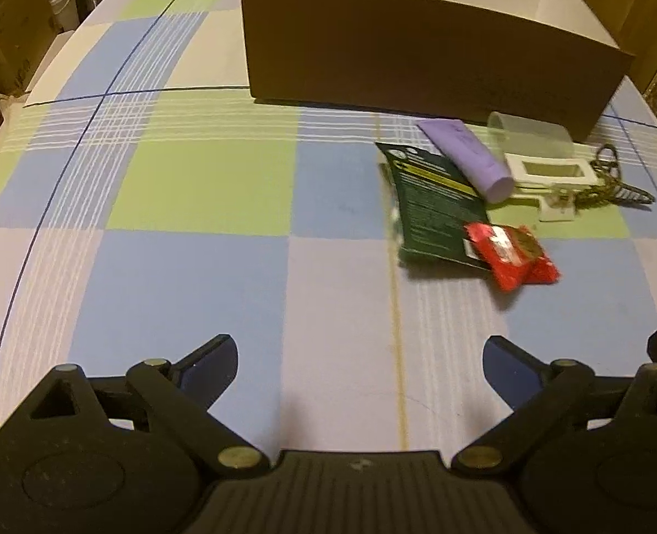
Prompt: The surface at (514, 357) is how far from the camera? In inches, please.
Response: 4.5

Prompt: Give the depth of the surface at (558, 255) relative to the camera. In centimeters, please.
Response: 27.8

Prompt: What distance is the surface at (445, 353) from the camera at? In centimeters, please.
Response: 24.2

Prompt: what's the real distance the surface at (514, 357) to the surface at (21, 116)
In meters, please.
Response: 0.518

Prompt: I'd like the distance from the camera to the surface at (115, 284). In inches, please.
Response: 10.2

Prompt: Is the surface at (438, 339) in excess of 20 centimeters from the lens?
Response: yes

